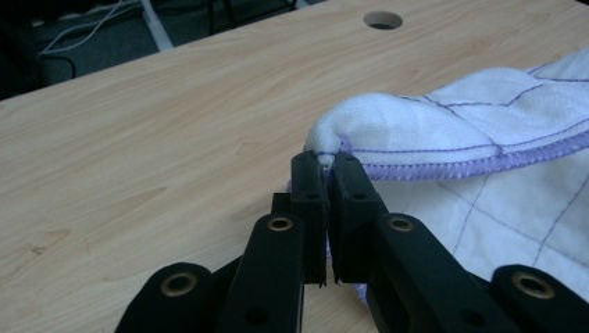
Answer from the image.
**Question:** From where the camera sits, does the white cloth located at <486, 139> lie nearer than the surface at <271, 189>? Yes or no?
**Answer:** Yes.

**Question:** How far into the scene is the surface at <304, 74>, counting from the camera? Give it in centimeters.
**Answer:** 32.2 centimetres from the camera.

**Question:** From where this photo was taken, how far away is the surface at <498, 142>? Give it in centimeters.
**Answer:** The surface at <498, 142> sits about 9.8 centimetres away.

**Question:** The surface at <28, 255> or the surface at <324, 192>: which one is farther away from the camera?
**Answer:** The surface at <28, 255> is deeper.

